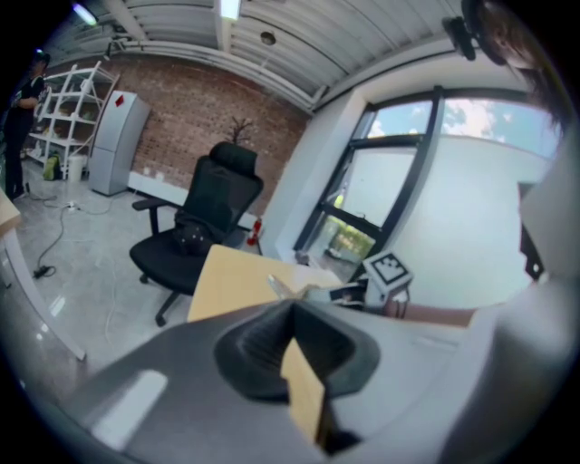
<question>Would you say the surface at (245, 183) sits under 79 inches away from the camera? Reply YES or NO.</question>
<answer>YES.</answer>
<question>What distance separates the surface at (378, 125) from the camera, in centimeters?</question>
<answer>124.0 centimeters.</answer>
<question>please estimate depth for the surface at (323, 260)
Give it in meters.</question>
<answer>1.566 meters.</answer>
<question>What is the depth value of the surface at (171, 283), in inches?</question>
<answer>20.5 inches.</answer>
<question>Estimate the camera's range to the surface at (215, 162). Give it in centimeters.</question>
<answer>83.6 centimeters.</answer>
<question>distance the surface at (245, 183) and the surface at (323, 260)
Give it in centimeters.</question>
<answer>117.8 centimeters.</answer>
